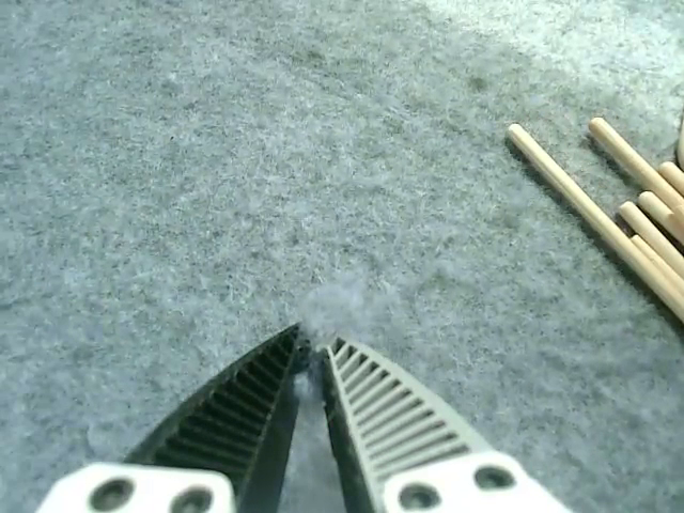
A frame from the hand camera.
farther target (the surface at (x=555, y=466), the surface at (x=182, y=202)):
surface at (x=182, y=202)
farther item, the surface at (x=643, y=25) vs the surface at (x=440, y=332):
surface at (x=643, y=25)
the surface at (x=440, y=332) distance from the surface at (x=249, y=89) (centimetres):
12.1
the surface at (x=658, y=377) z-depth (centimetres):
15.8
